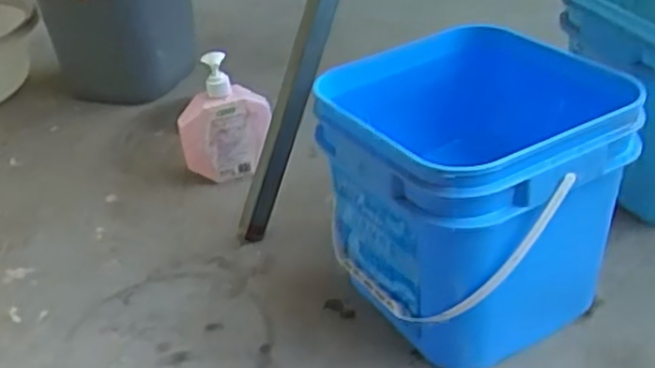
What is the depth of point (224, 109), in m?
0.945
